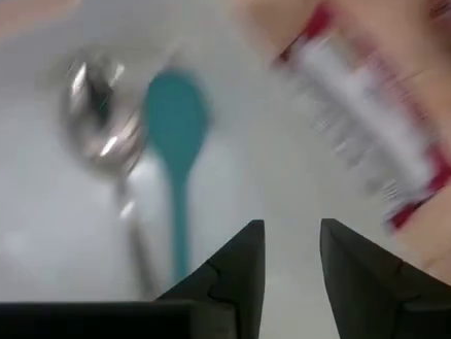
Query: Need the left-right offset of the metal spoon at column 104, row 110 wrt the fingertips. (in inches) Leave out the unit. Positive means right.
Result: -4.0
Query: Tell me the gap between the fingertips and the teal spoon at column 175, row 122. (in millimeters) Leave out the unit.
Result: 122
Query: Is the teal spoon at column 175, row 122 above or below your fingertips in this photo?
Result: above
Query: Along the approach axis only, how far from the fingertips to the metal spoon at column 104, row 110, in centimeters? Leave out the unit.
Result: 9.1
